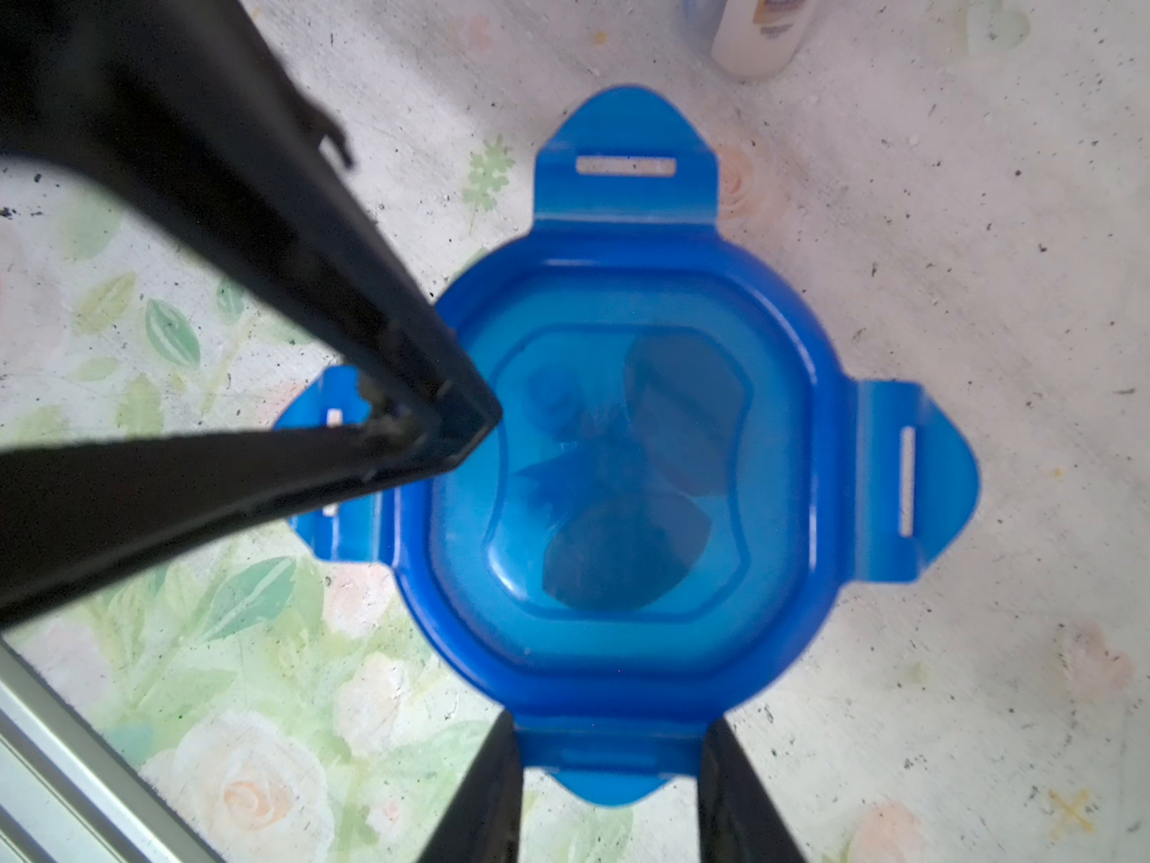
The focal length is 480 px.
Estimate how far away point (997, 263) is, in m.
0.236
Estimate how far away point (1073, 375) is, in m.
0.235
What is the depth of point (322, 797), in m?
0.227
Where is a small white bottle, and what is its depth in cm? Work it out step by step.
Position in the image: (758, 34)
Opposite edges: (713, 40), (802, 40)
Span in the image = 802 - 713 = 89 px
Physical span ≈ 4.2 cm
Distance from the camera = focal length · physical span / span in the image = 480 · 4.2 / 89 = 22.7 cm
